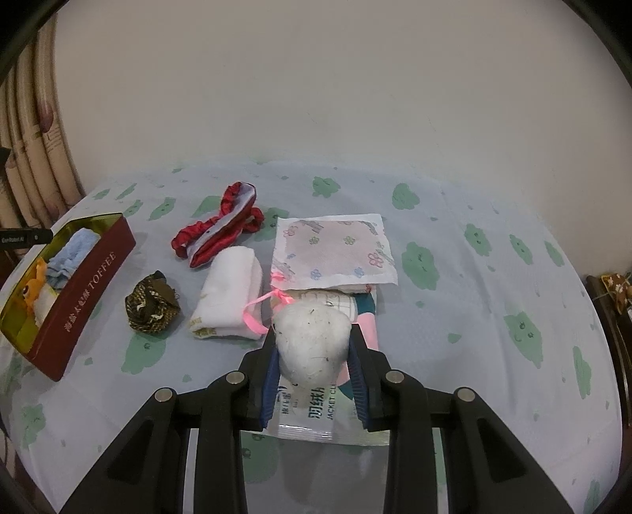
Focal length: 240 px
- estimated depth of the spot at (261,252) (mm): 265
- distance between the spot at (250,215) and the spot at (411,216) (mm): 216
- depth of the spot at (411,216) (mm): 318
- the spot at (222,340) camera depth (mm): 184
